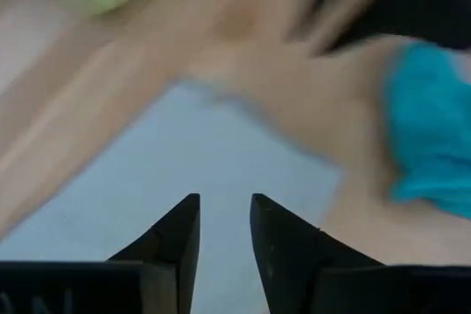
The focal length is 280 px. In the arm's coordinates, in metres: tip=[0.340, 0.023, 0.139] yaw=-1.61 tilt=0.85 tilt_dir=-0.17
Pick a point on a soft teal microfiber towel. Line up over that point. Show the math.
Soft teal microfiber towel: at (431, 99)
Where the gripper would land: (189, 264)
Offset right in the image ≈ 0.259 m
Offset up in the image ≈ 0.170 m
Image right, in the arm's axes = (cos(yaw), sin(yaw)) = (cos(-1.61), sin(-1.61)) = (-0.039, -0.999)
Image up, in the arm's axes = (-sin(yaw), cos(yaw)) = (0.999, -0.039)
Move = offset right × image right + offset up × image up = 0.259 × (-0.039, -0.999) + 0.170 × (0.999, -0.039) = (0.160, -0.265) m
New position = tip + move = (0.340, 0.023) + (0.160, -0.265) = (0.500, -0.242) m
Length of the move = √(0.160² + (-0.265)²) = 0.310 m
Lined up before the move (within 0.02 m)? 0.310 ≥ 0.02, so no
